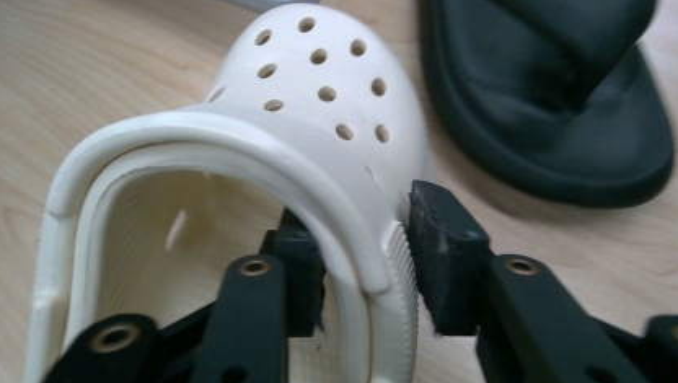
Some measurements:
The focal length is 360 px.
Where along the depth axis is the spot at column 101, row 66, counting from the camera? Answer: About 9.4 inches
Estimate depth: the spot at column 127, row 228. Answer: About 3.7 inches
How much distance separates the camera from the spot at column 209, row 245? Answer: About 6.9 inches
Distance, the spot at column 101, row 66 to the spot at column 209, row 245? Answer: About 6.3 inches
